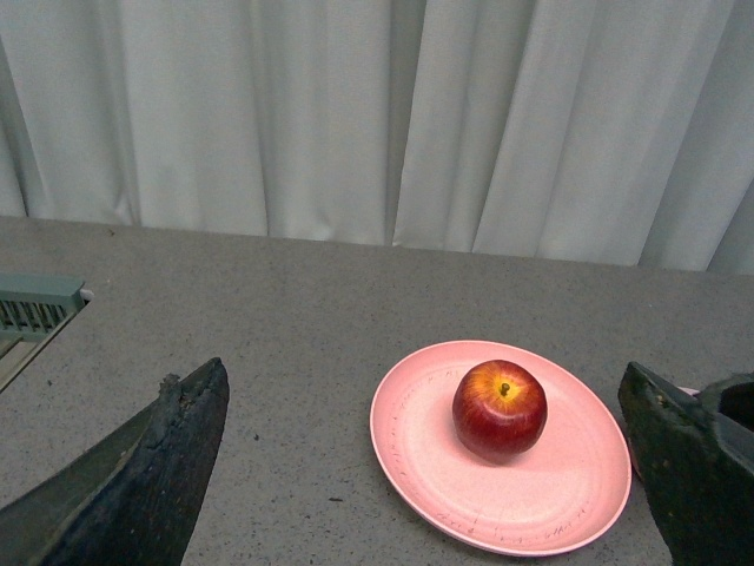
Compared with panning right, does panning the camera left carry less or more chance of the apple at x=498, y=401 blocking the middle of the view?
less
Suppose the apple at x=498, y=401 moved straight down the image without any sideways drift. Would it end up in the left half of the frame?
no
